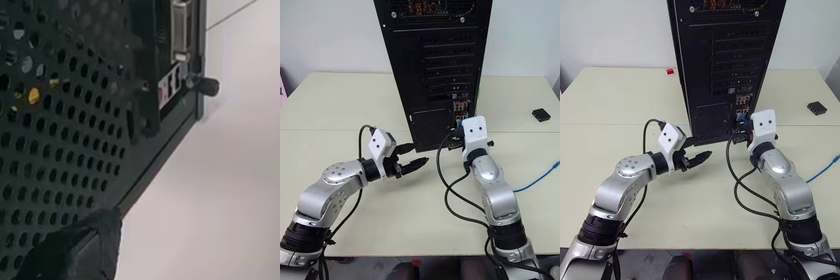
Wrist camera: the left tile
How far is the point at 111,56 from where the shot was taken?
0.198 metres

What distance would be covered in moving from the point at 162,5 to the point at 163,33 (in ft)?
0.043

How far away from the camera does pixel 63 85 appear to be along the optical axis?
180 millimetres

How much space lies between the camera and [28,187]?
0.556 feet

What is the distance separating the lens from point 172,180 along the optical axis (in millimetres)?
261

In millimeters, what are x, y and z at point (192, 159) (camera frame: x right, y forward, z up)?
(28, 272, -11)

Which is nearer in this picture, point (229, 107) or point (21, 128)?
point (21, 128)

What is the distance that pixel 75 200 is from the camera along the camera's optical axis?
0.199 metres

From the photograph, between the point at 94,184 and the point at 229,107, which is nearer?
the point at 94,184

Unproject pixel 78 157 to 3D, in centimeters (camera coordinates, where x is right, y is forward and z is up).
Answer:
(-2.2, 19.4, -0.7)

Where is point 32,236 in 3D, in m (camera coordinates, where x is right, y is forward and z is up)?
(-0.036, 0.177, -0.033)

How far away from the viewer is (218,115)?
301 mm

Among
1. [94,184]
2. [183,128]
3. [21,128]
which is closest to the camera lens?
[21,128]

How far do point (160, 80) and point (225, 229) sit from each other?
2.99 inches

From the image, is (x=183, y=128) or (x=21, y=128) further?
(x=183, y=128)

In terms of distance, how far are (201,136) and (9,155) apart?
0.488ft

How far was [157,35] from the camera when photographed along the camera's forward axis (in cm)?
22.7

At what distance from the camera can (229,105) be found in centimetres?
30.7

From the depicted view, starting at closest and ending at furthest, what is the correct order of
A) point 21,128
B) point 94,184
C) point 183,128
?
1. point 21,128
2. point 94,184
3. point 183,128

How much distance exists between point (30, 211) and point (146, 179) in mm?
89

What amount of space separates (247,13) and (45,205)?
0.268 meters

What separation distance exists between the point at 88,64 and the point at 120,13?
0.025 meters

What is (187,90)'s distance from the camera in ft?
0.900
